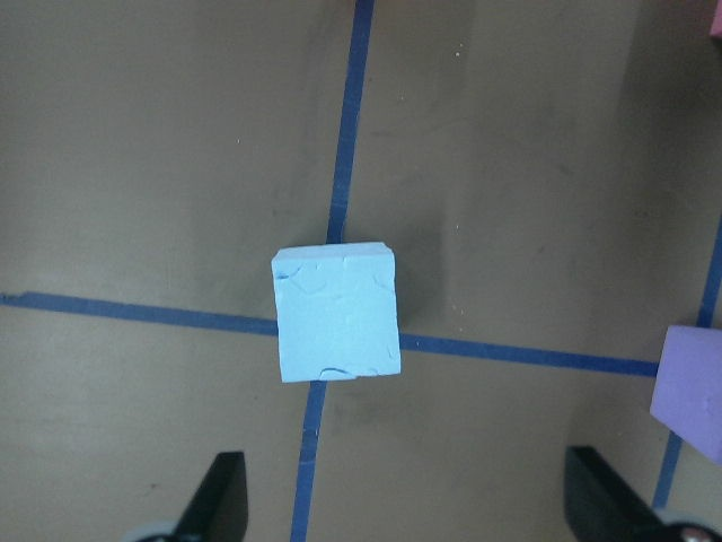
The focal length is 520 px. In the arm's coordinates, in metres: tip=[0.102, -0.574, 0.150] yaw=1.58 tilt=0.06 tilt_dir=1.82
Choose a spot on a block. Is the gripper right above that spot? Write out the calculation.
Block: at (334, 288)
Where the gripper would land: (375, 370)
Error right in the picture ≈ -0.020 m
Error up in the picture ≈ 0.041 m
Picture right, in the arm's axes = (cos(yaw), sin(yaw)) = (cos(1.58), sin(1.58)) = (-0.009, 1.000)
Picture up, in the arm's axes = (-sin(yaw), cos(yaw)) = (-1.000, -0.009)
Move = error right * picture right + error up * picture up = -0.020 * (-0.009, 1.000) + 0.041 * (-1.000, -0.009) = (-0.041, -0.020) m
New position = tip + move = (0.102, -0.574) + (-0.041, -0.020) = (0.061, -0.594) m
Distance to move = sqrt((-0.041)^2 + (-0.020)^2) = 0.046 m
Lined up (within 0.02 m)? 0.046 >= 0.02, so no
